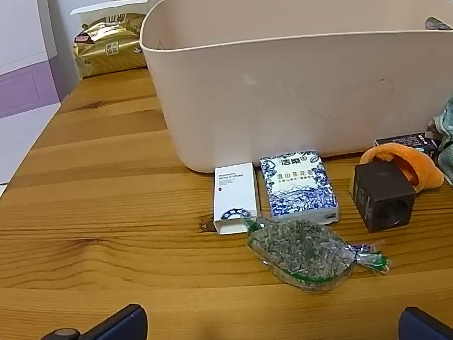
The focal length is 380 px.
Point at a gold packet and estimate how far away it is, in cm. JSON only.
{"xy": [110, 47], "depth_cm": 48.3}
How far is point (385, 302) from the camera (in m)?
0.229
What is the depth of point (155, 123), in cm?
39.3
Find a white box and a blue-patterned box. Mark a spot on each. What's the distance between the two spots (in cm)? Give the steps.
White box: at (235, 198), depth ≈ 28.1 cm
Blue-patterned box: at (300, 188), depth ≈ 27.2 cm
Offset in the image plane ≈ 4.7 cm
Depth offset = 28.1 - 27.2 = 0.9 cm
Straight-line distance = √(offset in the image plane² + depth offset²) = √(4.7² + 0.9²) = 4.8 cm
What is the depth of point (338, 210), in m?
0.267
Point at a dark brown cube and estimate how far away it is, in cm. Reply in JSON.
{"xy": [384, 196], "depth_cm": 24.9}
